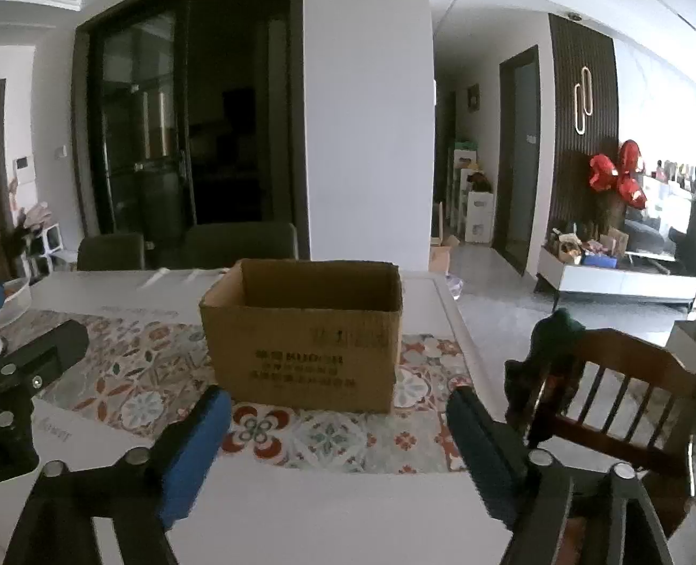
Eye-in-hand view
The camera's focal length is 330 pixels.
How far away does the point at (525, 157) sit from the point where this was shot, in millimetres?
2687 millimetres.

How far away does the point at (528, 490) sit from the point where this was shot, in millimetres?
65 millimetres.

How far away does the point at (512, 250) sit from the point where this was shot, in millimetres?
3129 millimetres.

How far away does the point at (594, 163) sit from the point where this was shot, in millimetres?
1858 millimetres.

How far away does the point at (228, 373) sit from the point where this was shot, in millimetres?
389 millimetres.

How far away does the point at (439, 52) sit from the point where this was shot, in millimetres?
3220 millimetres.

